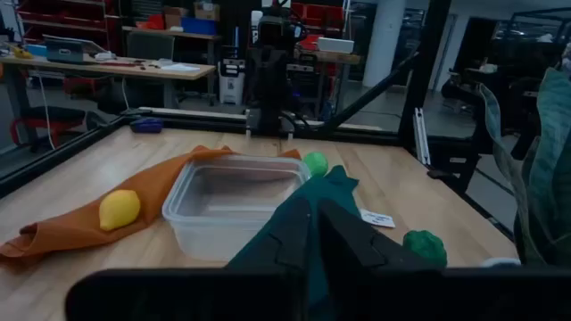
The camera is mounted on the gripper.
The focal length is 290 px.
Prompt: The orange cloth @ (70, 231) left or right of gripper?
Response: Left.

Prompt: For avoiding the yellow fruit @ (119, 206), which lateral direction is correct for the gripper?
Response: Right.

